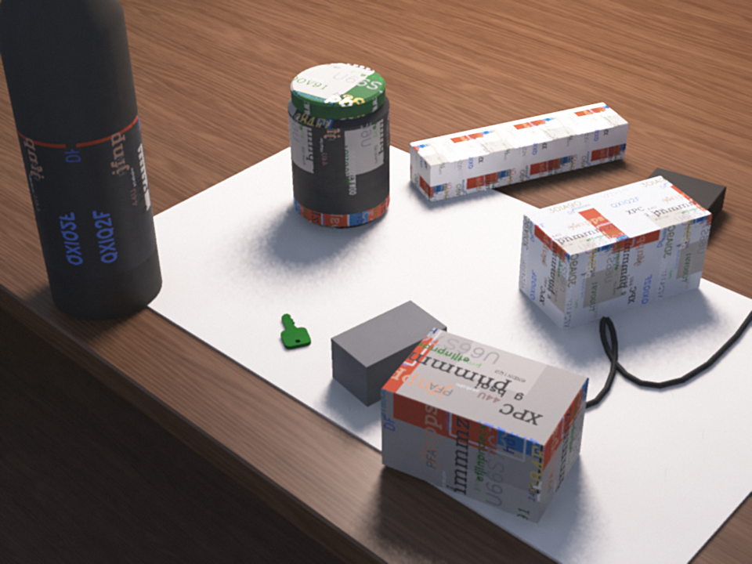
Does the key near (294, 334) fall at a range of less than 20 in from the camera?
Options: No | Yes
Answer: No
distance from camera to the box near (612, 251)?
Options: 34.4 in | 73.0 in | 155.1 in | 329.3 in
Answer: 34.4 in
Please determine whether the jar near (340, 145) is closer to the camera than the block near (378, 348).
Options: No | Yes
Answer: No
